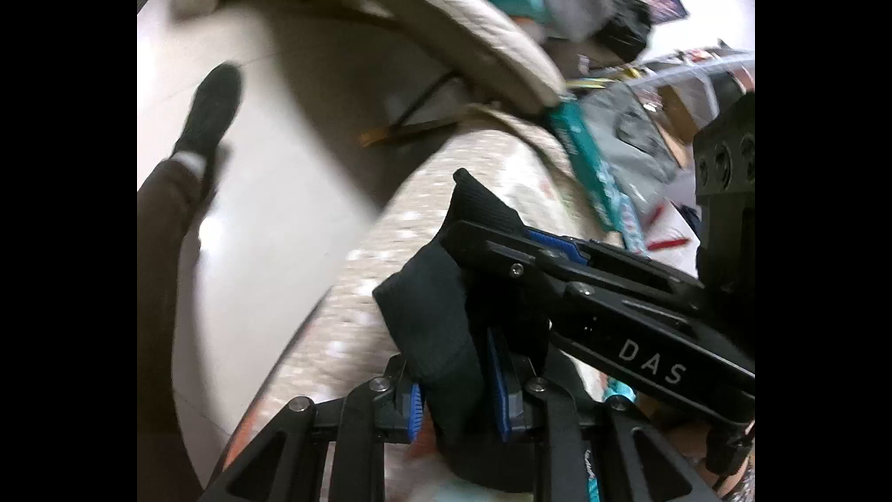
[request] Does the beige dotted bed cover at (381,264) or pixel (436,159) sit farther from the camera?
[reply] Pixel (436,159)
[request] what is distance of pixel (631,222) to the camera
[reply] 637 mm
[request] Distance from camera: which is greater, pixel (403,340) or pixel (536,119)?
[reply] Pixel (536,119)
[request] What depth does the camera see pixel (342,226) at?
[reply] 544 mm
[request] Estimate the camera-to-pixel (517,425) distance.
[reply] 63 mm
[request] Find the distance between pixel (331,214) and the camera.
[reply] 528 mm
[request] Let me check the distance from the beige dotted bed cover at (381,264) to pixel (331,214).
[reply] 373 mm
